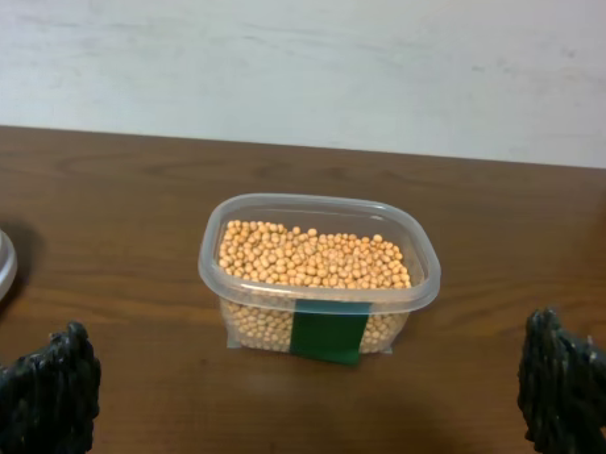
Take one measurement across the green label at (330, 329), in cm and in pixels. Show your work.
Real size ~ 4.6 cm
Opposite edges: (292, 325), (363, 334)
Apparent size = sqrt((363 - 292)**2 + (334 - 325)**2) = 72 px
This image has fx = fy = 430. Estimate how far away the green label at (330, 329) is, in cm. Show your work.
Depth = focal length * real size / apparent size = 430 * 4.6 / 72 = 27.5 cm
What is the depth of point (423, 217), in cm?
48.3
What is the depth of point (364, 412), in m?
0.269
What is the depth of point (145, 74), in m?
0.556
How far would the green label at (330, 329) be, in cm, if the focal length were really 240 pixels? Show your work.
Depth = focal length * real size / apparent size = 240 * 4.6 / 72 = 15.3 cm
